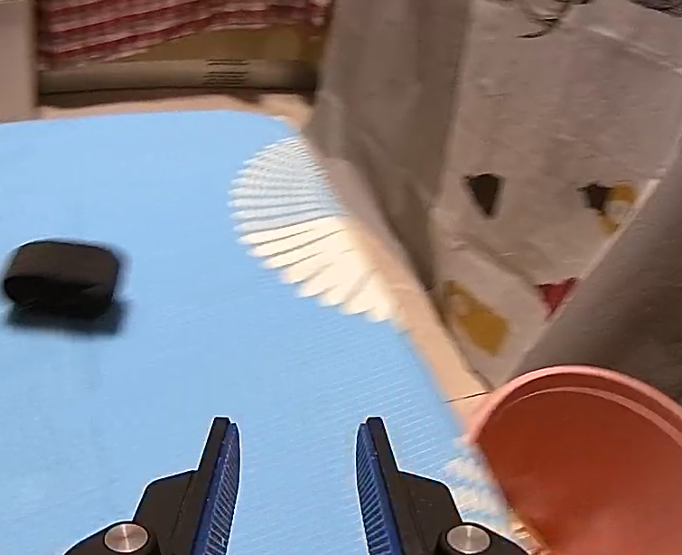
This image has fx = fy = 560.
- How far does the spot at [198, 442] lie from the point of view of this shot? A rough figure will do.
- 23 centimeters
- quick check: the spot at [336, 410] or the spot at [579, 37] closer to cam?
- the spot at [336, 410]
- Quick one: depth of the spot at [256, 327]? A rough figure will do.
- 29 centimeters
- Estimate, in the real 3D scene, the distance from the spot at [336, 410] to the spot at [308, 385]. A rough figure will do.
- 2 centimeters
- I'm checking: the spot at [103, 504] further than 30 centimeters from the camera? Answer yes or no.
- no
